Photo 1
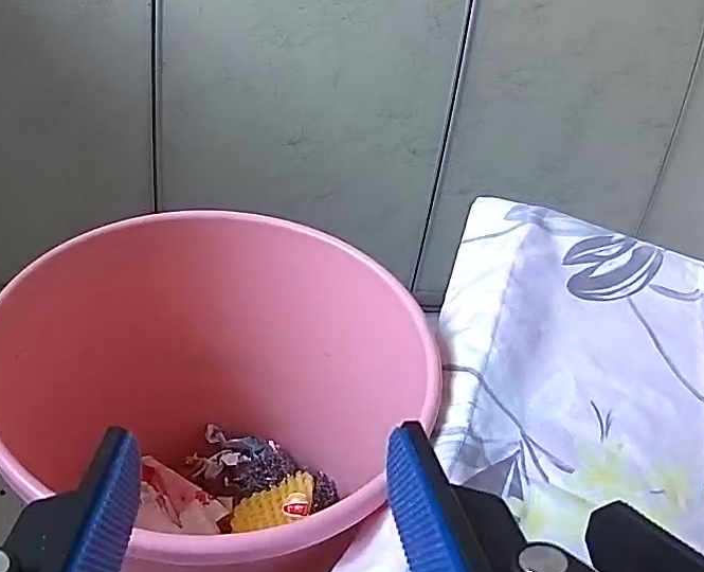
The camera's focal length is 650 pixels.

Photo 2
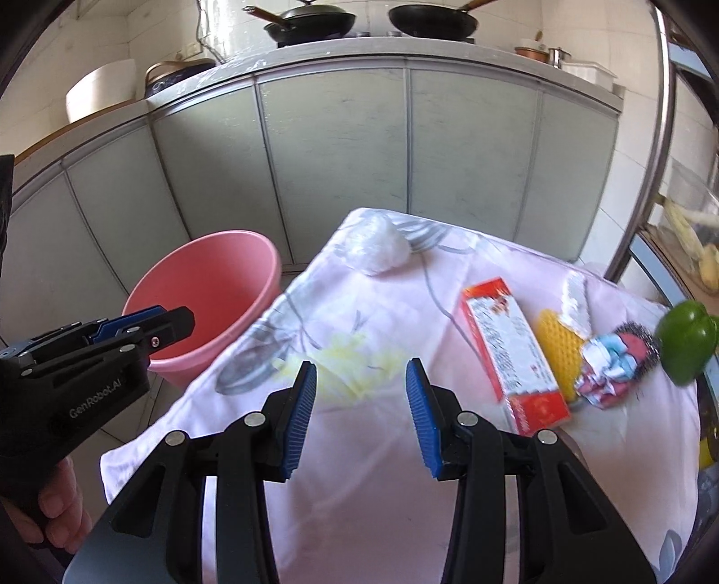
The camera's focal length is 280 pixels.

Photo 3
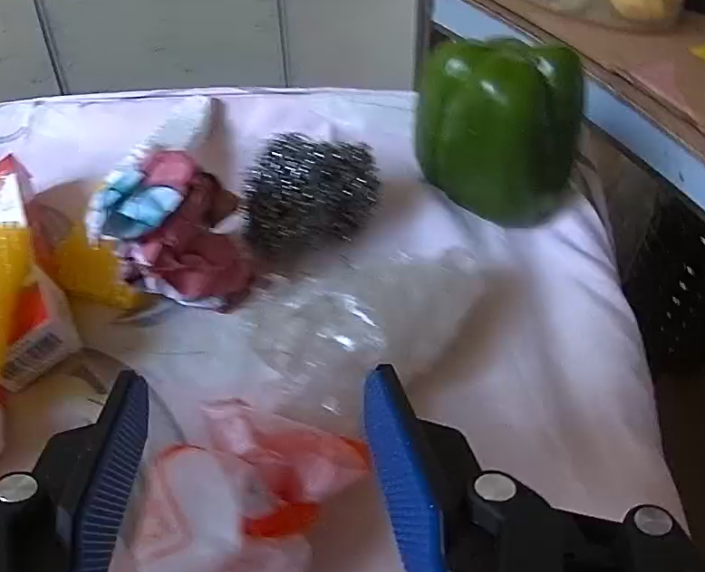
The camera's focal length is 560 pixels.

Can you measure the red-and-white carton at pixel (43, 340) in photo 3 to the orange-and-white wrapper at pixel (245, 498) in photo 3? about 0.111 metres
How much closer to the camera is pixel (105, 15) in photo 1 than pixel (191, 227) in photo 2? 0.144 metres
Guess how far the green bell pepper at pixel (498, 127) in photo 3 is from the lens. about 0.230 metres
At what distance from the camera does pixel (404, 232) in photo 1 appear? about 0.972 metres
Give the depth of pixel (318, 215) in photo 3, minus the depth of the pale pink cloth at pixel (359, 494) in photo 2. 0.100 metres
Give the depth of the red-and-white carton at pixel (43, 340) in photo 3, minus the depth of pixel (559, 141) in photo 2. -0.396 metres
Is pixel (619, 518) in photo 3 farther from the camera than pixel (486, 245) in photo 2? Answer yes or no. no
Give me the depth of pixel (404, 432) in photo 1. about 0.119 metres
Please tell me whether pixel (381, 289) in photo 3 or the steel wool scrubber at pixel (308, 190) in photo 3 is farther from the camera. the steel wool scrubber at pixel (308, 190) in photo 3
